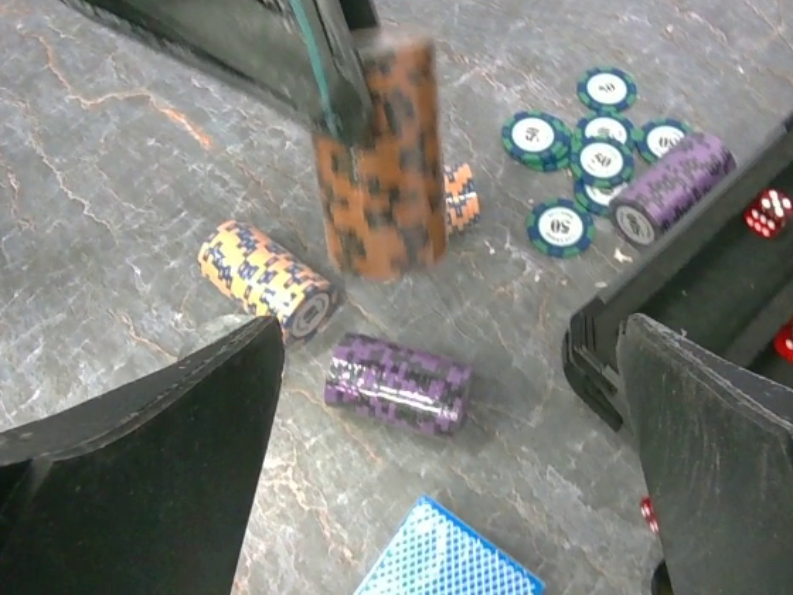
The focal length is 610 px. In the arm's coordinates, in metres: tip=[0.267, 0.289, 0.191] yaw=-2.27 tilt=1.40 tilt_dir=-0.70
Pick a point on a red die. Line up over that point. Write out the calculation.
Red die: pixel (769, 213)
Spot straight below the gripper: (456, 468)
Gap right in the picture ~ 0.164 m
Gap up in the picture ~ 0.116 m
Picture right, in the arm's axes = (cos(yaw), sin(yaw)) = (cos(-2.27), sin(-2.27)) = (-0.644, -0.765)
Picture up, in the arm's axes = (-sin(yaw), cos(yaw)) = (0.765, -0.644)
Move = gap right * picture right + gap up * picture up = 0.164 * (-0.644, -0.765) + 0.116 * (0.765, -0.644) = (-0.017, -0.200) m
Target = tip + move = (0.267, 0.289) + (-0.017, -0.200) = (0.250, 0.089) m
Length of the move = sqrt((-0.017)**2 + (-0.200)**2) = 0.201 m
Lined up already (within 0.02 m)? 0.201 >= 0.02, so no
